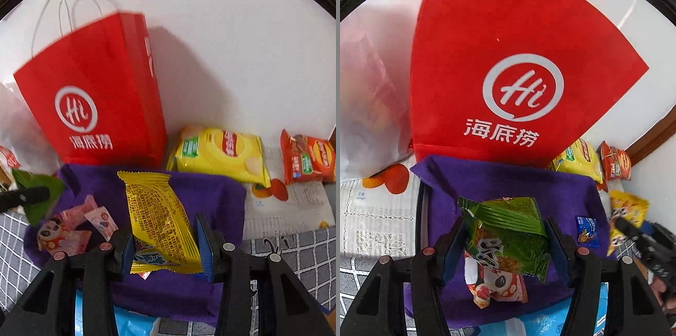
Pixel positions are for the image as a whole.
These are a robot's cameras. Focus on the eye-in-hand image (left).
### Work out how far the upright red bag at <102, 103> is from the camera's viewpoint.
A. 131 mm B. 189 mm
B.

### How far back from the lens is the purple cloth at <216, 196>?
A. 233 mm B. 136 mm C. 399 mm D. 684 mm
A.

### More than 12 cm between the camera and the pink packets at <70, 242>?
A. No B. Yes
B.

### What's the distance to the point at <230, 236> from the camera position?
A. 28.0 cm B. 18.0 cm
B.

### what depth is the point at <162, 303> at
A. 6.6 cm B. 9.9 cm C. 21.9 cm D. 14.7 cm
D.

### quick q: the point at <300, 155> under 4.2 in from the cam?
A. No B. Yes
A.

